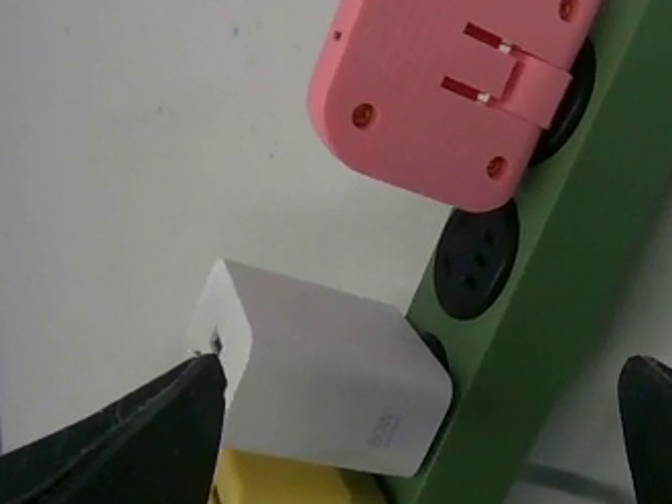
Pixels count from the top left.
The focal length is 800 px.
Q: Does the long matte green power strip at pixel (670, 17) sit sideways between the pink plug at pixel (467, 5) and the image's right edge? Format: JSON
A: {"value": "yes"}
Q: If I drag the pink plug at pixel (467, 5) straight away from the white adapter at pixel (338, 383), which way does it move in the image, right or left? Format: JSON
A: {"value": "right"}
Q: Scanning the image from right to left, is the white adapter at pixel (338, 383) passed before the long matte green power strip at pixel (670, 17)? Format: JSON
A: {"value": "no"}
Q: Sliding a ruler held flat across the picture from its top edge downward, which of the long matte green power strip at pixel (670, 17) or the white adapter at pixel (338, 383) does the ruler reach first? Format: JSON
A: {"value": "the long matte green power strip"}
